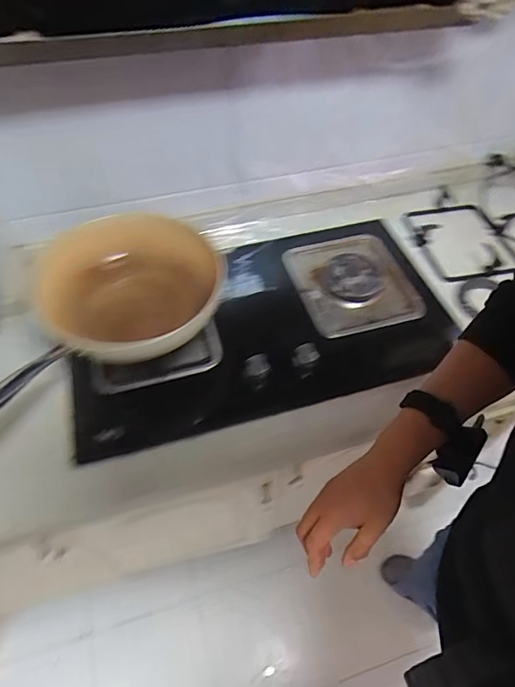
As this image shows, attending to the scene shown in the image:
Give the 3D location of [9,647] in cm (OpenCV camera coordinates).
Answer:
(-63.4, 77.7, 110.2)

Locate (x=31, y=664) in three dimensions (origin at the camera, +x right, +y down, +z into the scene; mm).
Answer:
(-580, 824, 1109)

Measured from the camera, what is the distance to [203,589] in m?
1.254

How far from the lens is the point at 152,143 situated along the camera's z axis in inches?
31.33

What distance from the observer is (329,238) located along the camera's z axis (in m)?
0.988

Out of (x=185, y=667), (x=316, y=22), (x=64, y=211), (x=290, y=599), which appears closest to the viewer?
(x=316, y=22)

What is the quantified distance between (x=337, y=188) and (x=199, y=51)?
0.506m

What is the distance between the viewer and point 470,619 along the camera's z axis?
1.378ft

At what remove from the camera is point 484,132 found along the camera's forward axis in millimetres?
1003

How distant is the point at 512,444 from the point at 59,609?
1.247m

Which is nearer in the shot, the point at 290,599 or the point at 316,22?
the point at 316,22

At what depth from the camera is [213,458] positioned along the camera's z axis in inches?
28.19

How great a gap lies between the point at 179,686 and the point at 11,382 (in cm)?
102.1

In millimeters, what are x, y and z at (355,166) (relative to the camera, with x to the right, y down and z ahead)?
(228, -412, 1006)

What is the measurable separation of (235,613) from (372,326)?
94.2cm

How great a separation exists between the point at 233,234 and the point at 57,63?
51.0 cm

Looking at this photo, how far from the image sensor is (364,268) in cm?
91.1

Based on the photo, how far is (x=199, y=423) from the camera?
789mm

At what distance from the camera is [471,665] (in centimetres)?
40.5

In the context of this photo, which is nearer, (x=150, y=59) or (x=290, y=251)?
(x=150, y=59)

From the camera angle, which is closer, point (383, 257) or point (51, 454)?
point (51, 454)

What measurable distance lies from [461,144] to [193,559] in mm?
1266

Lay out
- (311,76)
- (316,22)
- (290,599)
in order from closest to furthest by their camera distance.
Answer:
1. (316,22)
2. (311,76)
3. (290,599)
